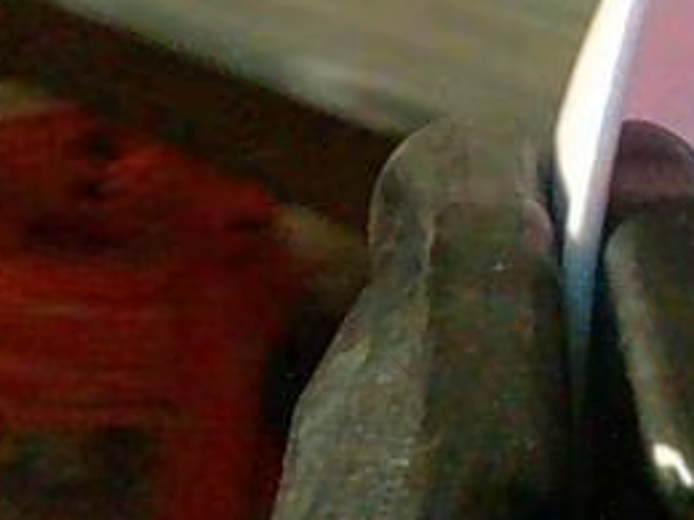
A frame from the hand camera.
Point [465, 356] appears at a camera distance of 62 mm.
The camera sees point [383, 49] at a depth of 505 mm.
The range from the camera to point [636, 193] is 75 mm.
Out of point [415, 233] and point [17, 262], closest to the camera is point [415, 233].
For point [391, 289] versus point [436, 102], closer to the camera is point [391, 289].
